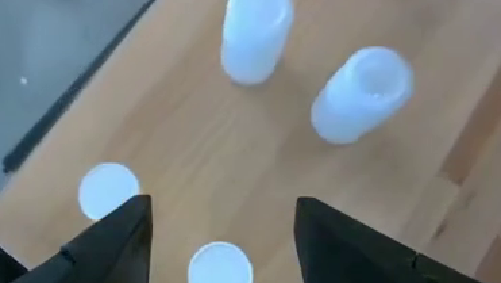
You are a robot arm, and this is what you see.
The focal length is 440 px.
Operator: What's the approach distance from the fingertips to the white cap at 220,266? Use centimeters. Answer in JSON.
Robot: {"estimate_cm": 5.3}
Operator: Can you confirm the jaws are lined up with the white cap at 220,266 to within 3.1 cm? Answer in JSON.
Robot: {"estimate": false}
